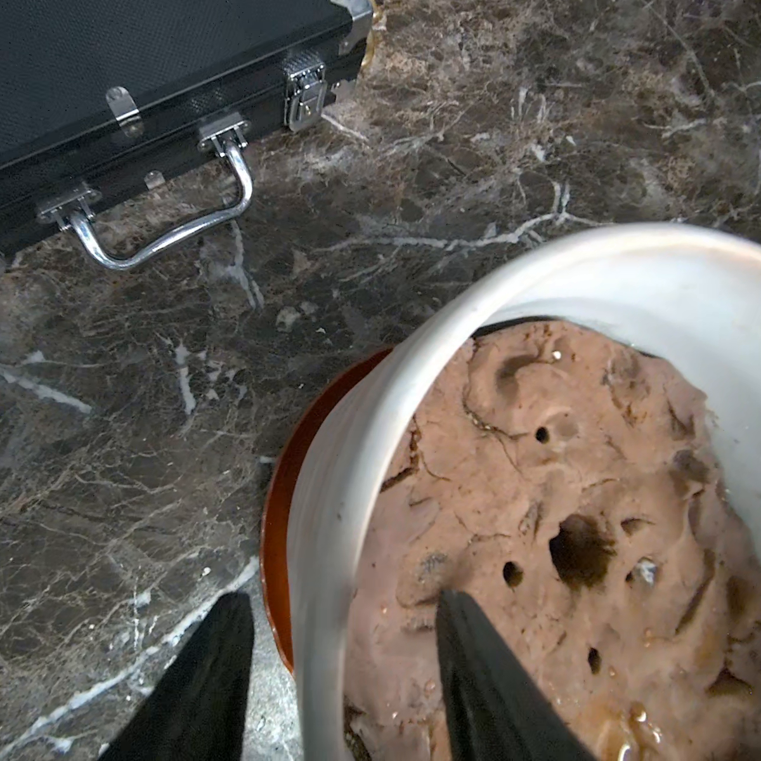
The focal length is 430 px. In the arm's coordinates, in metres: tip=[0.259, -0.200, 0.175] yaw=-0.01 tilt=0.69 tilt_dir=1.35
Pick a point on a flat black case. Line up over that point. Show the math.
Flat black case: pixel (8, 98)
Going straight down, the gripper lands at: (343, 610)
Error right in the image ≈ -0.144 m
Error up in the image ≈ 0.187 m
Image right, in the arm's axes = (cos(yaw), sin(yaw)) = (cos(-0.01), sin(-0.01)) = (1.000, -0.010)
Image up, in the arm's axes = (-sin(yaw), cos(yaw)) = (0.010, 1.000)
Move = error right × image right + error up × image up = -0.144 × (1.000, -0.010) + 0.187 × (0.010, 1.000) = (-0.142, 0.188) m
Target = tip + move = (0.259, -0.200) + (-0.142, 0.188) = (0.117, -0.012) m
Distance to move = √((-0.142)² + 0.188²) = 0.236 m
Lined up already (within 0.02 m)? 0.236 ≥ 0.02, so no
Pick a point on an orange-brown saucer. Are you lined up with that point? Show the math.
Orange-brown saucer: pixel (278, 500)
Going straight down, the gripper lands at: (343, 610)
Error right in the image ≈ -0.013 m
Error up in the image ≈ 0.012 m
Image right, in the arm's axes = (cos(yaw), sin(yaw)) = (cos(-0.01), sin(-0.01)) = (1.000, -0.010)
Image up, in the arm's axes = (-sin(yaw), cos(yaw)) = (0.010, 1.000)
Move = error right × image right + error up × image up = -0.013 × (1.000, -0.010) + 0.012 × (0.010, 1.000) = (-0.013, 0.012) m
Target = tip + move = (0.259, -0.200) + (-0.013, 0.012) = (0.246, -0.188) m
Distance to move = √((-0.013)² + 0.012²) = 0.018 m
Lined up (within 0.02 m)? 0.018 < 0.02, so yes
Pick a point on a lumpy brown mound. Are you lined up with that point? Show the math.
Lumpy brown mound: pixel (569, 527)
Going straight down, the gripper lands at: (343, 610)
Error right in the image ≈ 0.096 m
Error up in the image ≈ 0.007 m
Image right, in the arm's axes = (cos(yaw), sin(yaw)) = (cos(-0.01), sin(-0.01)) = (1.000, -0.010)
Image up, in the arm's axes = (-sin(yaw), cos(yaw)) = (0.010, 1.000)
Move = error right × image right + error up × image up = 0.096 × (1.000, -0.010) + 0.007 × (0.010, 1.000) = (0.096, 0.006) m
Target = tip + move = (0.259, -0.200) + (0.096, 0.006) = (0.355, -0.194) m
Distance to move = √(0.096² + 0.006²) = 0.096 m
Lined up (within 0.02 m)? 0.096 ≥ 0.02, so no
